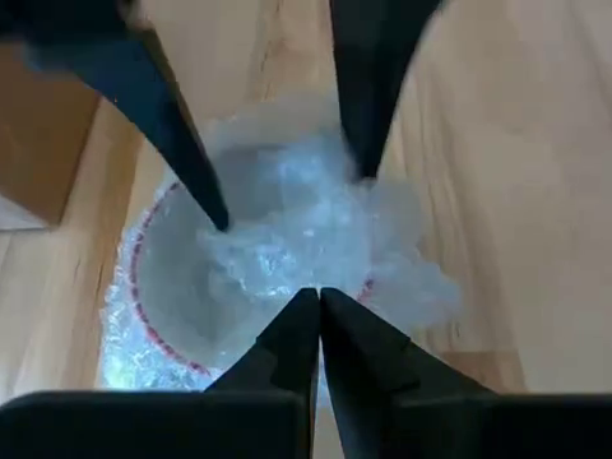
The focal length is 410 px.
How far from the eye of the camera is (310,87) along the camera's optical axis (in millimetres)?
314

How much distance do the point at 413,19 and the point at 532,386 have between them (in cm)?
19.2

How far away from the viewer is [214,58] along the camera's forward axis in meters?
0.34

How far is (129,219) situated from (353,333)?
24.8 centimetres

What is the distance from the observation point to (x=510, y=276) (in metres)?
0.23

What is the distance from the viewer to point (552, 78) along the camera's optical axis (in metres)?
0.28

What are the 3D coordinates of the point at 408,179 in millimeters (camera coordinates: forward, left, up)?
(267, -65, 32)

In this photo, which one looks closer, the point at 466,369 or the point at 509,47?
the point at 466,369

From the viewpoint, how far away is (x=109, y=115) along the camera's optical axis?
0.33m

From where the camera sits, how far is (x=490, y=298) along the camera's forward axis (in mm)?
229

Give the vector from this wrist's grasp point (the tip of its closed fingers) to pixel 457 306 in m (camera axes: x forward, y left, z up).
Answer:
(0.120, -0.079, -0.022)

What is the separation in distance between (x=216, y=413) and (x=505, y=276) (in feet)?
0.76

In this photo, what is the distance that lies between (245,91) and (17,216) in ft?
0.62

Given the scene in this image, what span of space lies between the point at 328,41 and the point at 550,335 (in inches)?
10.20

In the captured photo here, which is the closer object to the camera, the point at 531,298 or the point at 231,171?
the point at 231,171

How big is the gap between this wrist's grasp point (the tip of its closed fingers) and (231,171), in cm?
7.9

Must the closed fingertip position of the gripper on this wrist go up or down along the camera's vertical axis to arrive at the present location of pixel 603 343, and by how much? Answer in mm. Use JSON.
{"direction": "down", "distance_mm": 37}

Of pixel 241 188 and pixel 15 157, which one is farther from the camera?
pixel 15 157

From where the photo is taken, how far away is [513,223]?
24.5 centimetres

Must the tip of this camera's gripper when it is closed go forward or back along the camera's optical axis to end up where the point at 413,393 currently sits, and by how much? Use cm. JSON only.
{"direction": "back", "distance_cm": 5.3}

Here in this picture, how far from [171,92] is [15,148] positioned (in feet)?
0.63

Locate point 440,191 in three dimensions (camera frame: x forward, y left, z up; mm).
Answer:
(260, -83, 23)

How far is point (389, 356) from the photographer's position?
2.70 inches

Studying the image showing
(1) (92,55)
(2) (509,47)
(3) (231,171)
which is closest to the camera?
(1) (92,55)

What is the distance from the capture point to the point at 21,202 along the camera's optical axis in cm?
25.8

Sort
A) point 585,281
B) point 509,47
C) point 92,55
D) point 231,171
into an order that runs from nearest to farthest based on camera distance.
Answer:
point 92,55 → point 231,171 → point 585,281 → point 509,47

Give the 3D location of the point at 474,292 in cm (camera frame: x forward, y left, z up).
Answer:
(23.2, -9.2, -3.5)
